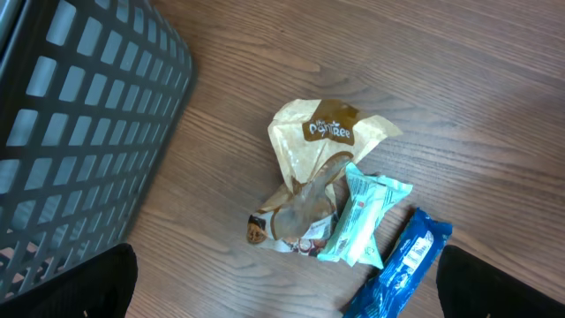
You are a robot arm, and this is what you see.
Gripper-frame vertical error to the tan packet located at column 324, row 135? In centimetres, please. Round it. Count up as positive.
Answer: -4
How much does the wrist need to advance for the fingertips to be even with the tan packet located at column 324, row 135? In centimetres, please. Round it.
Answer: 22
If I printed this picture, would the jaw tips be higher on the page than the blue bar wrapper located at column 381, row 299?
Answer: yes
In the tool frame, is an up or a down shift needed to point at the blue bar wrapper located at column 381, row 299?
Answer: down
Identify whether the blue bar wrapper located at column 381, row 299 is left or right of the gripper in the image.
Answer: right
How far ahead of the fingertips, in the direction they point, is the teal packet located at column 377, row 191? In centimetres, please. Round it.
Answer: 21
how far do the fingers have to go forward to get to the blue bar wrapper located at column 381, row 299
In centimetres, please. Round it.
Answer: 16
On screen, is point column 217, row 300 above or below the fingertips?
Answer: below
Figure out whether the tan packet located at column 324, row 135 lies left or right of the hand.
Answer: right
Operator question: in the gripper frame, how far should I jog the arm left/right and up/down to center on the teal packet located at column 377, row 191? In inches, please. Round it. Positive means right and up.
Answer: [+4, -4]
